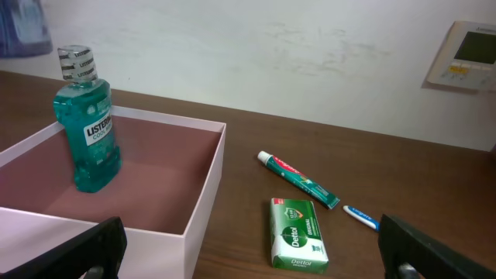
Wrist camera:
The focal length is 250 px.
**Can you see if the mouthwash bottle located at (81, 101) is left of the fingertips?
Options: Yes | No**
Yes

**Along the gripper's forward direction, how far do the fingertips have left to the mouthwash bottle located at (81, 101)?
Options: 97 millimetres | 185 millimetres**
185 millimetres

